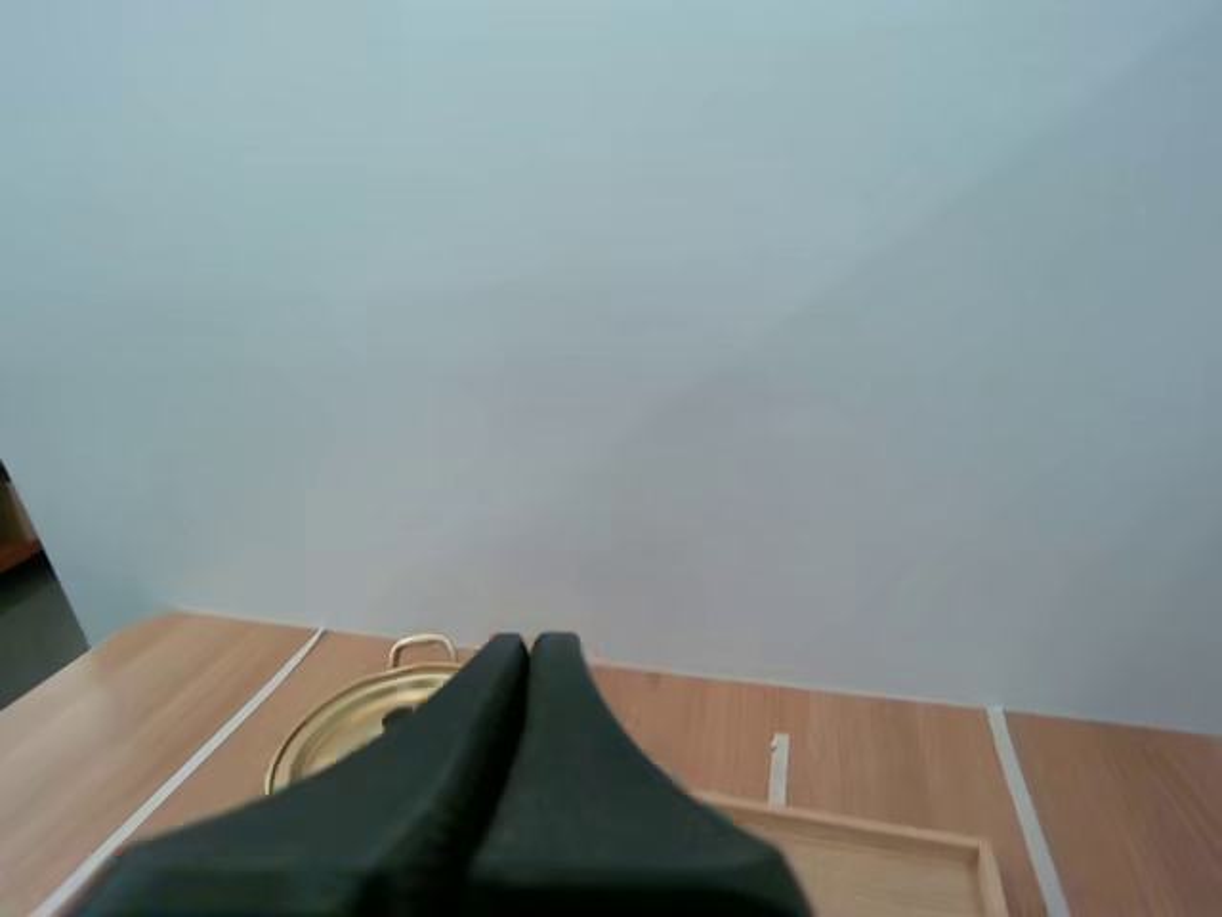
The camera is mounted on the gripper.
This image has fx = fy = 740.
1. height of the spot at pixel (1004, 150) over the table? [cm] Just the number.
36.3
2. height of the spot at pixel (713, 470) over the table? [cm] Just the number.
16.5
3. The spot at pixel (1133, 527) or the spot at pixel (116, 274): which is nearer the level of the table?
spot at pixel (1133, 527)
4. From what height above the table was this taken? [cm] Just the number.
40.3
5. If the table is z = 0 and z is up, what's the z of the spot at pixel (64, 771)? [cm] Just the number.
0.0
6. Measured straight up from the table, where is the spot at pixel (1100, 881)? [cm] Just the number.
0.0
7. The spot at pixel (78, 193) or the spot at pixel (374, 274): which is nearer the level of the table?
spot at pixel (374, 274)
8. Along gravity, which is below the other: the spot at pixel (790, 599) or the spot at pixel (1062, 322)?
spot at pixel (790, 599)
